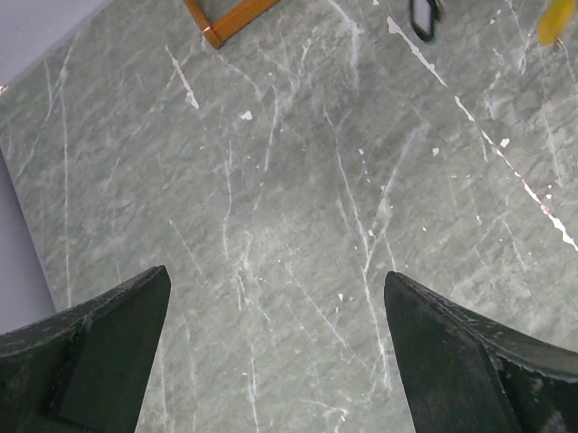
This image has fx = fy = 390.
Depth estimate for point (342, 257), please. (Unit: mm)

386

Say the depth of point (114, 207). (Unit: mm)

475

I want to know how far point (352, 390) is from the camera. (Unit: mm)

361

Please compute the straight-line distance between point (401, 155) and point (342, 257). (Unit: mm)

115

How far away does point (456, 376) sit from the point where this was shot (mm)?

93

